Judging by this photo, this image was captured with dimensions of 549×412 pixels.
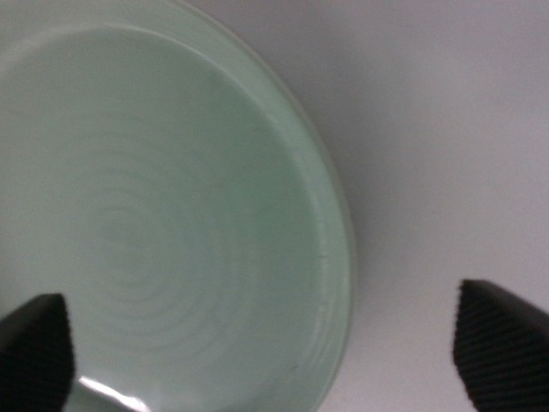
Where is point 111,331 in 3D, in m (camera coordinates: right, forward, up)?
(-0.073, 0.228, -0.056)

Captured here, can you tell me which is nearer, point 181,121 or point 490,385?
point 490,385

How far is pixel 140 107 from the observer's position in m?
0.201

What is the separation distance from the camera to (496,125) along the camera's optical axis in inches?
6.91

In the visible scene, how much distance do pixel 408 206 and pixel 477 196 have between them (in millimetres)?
22

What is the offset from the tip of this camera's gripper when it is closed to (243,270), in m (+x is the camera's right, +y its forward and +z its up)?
(-0.011, 0.085, 0.007)

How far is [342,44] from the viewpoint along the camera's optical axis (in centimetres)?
18.0

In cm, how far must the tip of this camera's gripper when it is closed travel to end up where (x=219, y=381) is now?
10.5

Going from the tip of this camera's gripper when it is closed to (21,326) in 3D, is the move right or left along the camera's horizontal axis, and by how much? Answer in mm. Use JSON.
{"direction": "left", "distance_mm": 49}

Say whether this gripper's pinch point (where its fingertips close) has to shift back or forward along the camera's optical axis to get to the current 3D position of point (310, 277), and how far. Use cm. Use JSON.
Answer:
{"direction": "forward", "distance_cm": 7.7}

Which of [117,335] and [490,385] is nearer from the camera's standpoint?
[490,385]

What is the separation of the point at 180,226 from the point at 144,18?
0.265 feet

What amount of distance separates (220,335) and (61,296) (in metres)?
0.102

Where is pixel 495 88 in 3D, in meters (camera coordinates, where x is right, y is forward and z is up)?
(0.071, 0.173, 0.038)

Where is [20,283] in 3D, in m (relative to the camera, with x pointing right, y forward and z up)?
(-0.120, 0.236, -0.036)

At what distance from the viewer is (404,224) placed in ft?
0.619

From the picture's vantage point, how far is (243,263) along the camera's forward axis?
0.203m

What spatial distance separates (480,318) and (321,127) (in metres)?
0.088

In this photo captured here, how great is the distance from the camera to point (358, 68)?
0.180 metres

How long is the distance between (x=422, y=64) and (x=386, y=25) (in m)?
0.018

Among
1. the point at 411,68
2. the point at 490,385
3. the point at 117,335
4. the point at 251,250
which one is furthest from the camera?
the point at 117,335

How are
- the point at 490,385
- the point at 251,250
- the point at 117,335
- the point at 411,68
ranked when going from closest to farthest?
the point at 490,385 → the point at 411,68 → the point at 251,250 → the point at 117,335

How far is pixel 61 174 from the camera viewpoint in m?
0.218

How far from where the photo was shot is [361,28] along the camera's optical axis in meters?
0.178

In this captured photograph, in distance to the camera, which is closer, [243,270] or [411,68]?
[411,68]

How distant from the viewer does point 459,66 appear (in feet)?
0.572

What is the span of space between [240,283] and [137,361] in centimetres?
6.4
